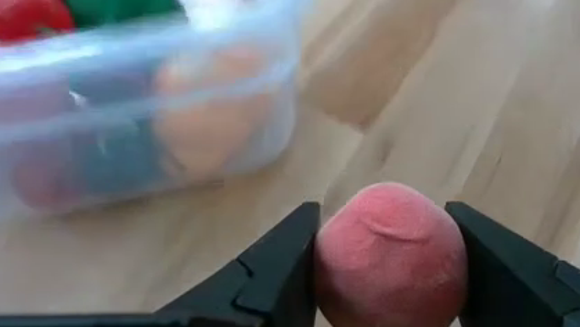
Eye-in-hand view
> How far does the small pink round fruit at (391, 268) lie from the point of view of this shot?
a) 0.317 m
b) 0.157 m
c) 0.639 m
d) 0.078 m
d
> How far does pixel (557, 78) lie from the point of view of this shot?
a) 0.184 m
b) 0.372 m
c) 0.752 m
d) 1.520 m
a
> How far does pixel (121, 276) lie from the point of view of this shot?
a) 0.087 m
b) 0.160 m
b
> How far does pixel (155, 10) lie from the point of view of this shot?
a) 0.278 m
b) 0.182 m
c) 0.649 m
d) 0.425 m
b
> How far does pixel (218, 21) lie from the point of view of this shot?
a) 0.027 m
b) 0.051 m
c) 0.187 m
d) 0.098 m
d
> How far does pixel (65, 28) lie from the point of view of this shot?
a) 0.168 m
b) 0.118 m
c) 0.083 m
a
